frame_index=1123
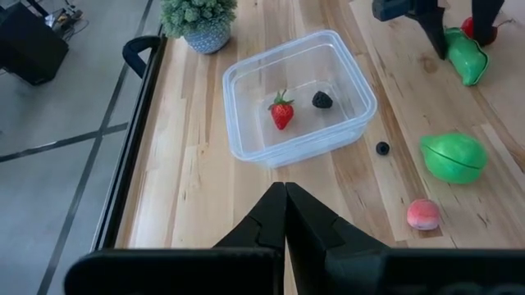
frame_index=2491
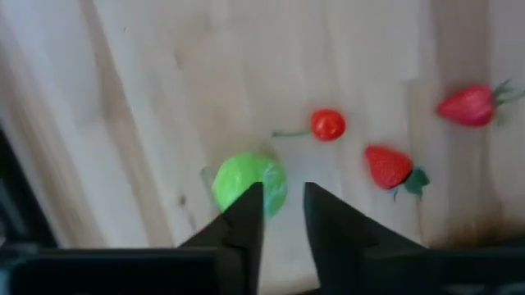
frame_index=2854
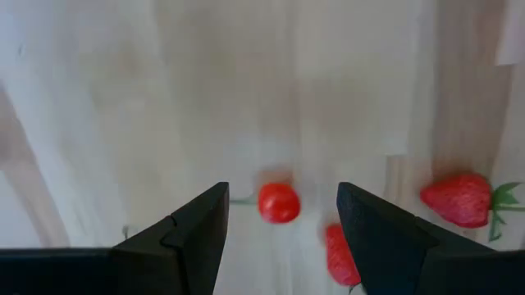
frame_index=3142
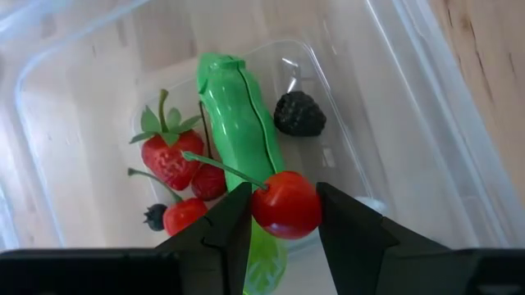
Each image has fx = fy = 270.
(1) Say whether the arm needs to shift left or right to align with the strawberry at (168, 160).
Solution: Left.
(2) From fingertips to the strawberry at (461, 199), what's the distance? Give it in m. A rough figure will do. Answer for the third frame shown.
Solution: 0.11 metres.
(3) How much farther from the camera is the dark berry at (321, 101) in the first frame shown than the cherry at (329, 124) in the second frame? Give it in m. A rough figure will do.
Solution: 0.17 metres.
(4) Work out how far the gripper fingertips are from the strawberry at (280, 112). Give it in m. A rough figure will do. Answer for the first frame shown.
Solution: 0.26 metres.
